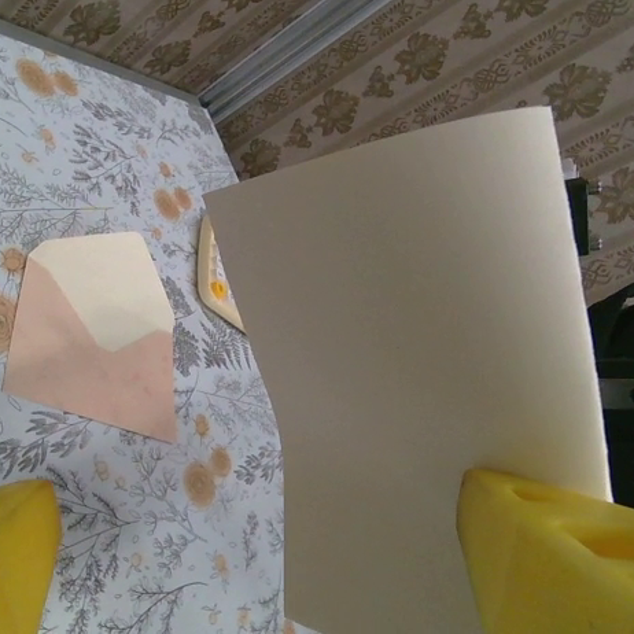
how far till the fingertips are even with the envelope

30.7cm.

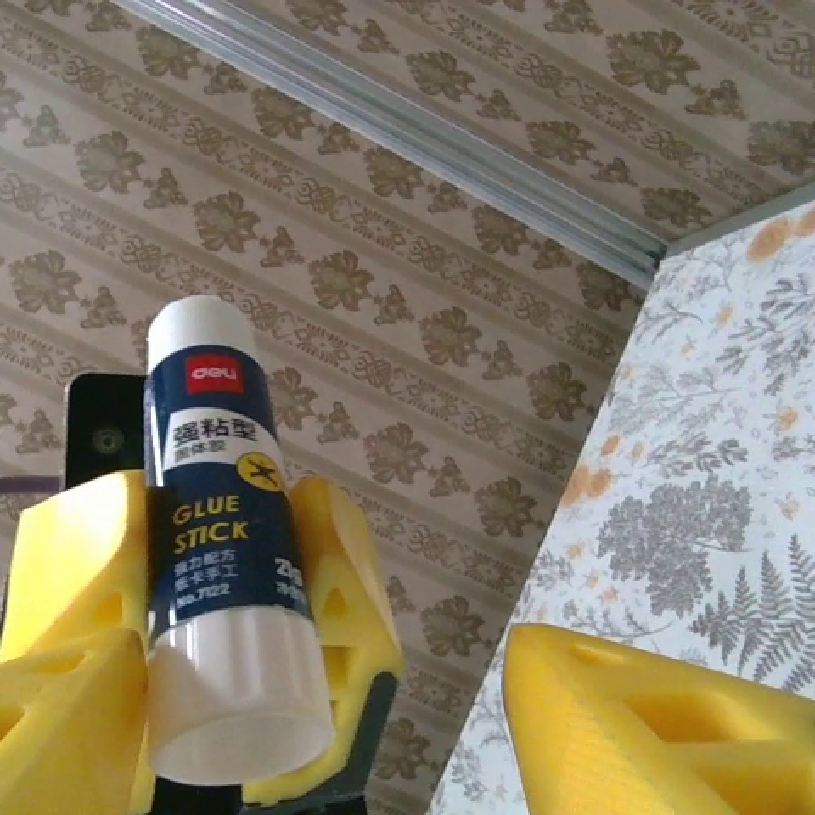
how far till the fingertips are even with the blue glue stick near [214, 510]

1.4cm.

